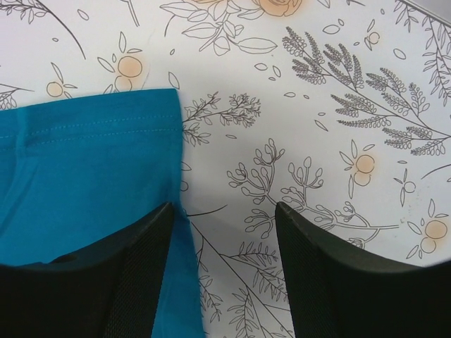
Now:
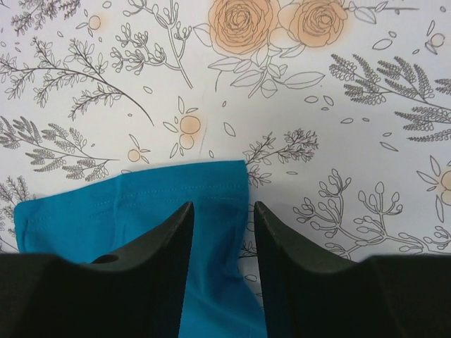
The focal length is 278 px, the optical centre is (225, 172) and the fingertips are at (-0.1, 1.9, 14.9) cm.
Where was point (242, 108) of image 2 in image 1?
[190, 60]
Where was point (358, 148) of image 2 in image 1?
[295, 123]
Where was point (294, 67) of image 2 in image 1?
[250, 31]
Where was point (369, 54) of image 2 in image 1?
[319, 36]
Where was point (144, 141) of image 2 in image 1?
[71, 75]
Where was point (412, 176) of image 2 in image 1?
[335, 155]
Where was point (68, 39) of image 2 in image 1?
out of view
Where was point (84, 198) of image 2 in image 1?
out of view
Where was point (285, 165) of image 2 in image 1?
[225, 127]
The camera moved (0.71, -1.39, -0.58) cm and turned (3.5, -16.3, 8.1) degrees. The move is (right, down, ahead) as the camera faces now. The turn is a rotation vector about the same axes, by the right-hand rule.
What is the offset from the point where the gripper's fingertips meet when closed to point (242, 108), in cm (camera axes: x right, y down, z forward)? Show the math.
Same point in image 1: (190, 60)
Lens distortion: small
Corrected for the turn = (190, 60) rotated by (-3.5, 16.3, -8.1) degrees = (255, 80)
Shift in y = 80 − 108 = -28 px
Pixels from centre = 80 − 172 = -92 px
Depth = (focal length × move down − pixels from centre × move ahead) ÷ shift = (278 × (-1.39) − (-92) × (-0.58)) ÷ (-28) = (-386.42 − 53.36) ÷ (-28) = -439.78 ÷ (-28) = 15.7 cm
Right of the camera = (x − centre x) × depth ÷ focal length = (242 − 225) × 15.7 ÷ 278 = 1.0 cm
Down from the camera = (y − centre y) × depth ÷ focal length = (108 − 172) × 15.7 ÷ 278 = -3.6 cm
Offset = (right, down, depth) − fingertips = (1.0, -3.6, 15.7) − (-0.1, 1.9, 14.9) = (1.1, -5.5, 0.8) cm
Between the fingers? no
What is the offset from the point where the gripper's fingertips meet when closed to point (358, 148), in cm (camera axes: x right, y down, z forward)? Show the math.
Same point in image 1: (295, 123)
Lens distortion: small
Corrected for the turn = (295, 123) rotated by (-3.5, 16.3, -8.1) degrees = (379, 119)
Shift in y = 119 − 148 = -29 px
Pixels from centre = 119 − 172 = -53 px
Depth = (focal length × move down − pixels from centre × move ahead) ÷ shift = (278 × (-1.39) − (-53) × (-0.58)) ÷ (-29) = (-386.42 − 30.74) ÷ (-29) = -417.16 ÷ (-29) = 14.4 cm
Right of the camera = (x − centre x) × depth ÷ focal length = (358 − 225) × 14.4 ÷ 278 = 6.9 cm
Down from the camera = (y − centre y) × depth ÷ focal length = (148 − 172) × 14.4 ÷ 278 = -1.2 cm
Offset = (right, down, depth) − fingertips = (6.9, -1.2, 14.4) − (-0.1, 1.9, 14.9) = (7.0, -3.1, -0.5) cm
Between the fingers? no
